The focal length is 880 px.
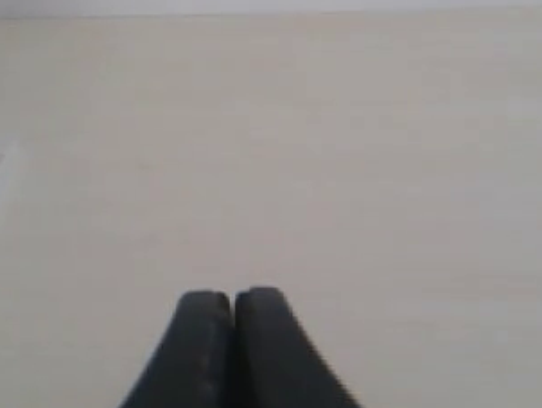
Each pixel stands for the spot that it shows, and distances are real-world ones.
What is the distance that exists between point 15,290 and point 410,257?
194 millimetres

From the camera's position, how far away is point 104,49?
25.40 inches

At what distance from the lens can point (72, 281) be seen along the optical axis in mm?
433

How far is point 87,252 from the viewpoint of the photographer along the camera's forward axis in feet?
1.479

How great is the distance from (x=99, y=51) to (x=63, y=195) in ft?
0.609

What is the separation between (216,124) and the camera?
1.821ft

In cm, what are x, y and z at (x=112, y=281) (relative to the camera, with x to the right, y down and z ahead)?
(-7.7, 3.7, 43.3)

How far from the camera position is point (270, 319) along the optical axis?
4.28 inches

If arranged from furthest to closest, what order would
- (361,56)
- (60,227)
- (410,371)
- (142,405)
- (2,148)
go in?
(361,56) > (2,148) > (60,227) > (410,371) > (142,405)

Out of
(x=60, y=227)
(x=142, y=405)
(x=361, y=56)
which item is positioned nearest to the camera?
(x=142, y=405)

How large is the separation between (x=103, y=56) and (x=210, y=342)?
0.558 m

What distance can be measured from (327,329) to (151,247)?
0.104 m

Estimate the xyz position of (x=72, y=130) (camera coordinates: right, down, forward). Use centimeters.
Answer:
(-12.5, -4.6, 54.9)

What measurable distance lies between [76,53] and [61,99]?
72 millimetres

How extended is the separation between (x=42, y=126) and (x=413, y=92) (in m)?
0.244

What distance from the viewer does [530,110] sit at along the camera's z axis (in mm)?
570

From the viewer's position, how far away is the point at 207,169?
514 millimetres

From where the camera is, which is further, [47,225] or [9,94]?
[9,94]

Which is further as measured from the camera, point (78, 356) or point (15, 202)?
point (15, 202)

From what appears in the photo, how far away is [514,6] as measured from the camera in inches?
27.57

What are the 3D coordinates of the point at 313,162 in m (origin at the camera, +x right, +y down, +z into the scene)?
(0.025, -0.024, 0.519)

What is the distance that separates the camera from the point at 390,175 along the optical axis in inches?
20.03
